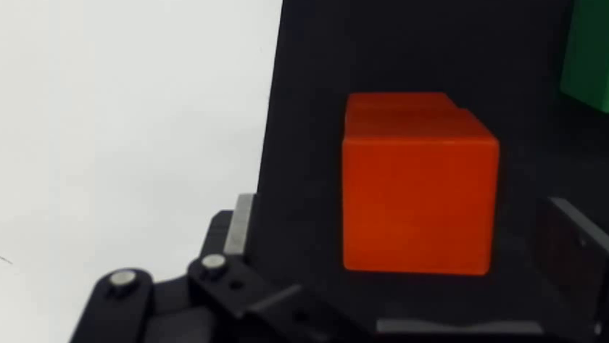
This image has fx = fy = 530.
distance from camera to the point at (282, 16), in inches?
10.6 inches
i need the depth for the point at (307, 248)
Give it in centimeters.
31.3 centimeters
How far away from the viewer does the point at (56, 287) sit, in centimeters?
35.2 centimeters
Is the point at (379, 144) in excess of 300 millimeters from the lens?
No
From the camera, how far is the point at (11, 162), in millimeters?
324 millimeters
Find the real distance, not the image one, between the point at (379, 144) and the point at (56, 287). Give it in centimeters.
27.2 centimeters
